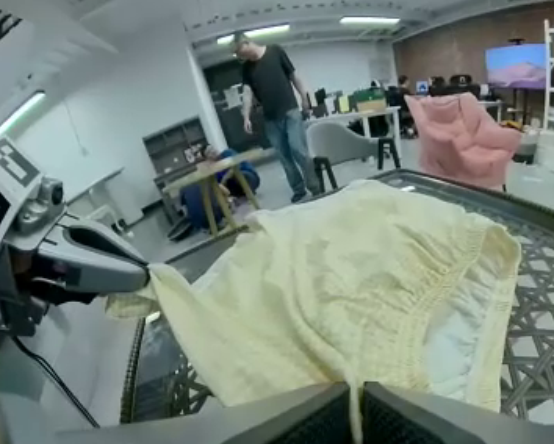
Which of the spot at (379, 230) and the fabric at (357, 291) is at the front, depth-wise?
the fabric at (357, 291)
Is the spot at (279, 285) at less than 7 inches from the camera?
no
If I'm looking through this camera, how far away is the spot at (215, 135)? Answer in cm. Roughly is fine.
357 centimeters
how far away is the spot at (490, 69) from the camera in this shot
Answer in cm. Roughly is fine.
260 centimeters
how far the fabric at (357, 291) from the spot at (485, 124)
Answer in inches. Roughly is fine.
79 inches
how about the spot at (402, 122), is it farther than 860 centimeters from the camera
no
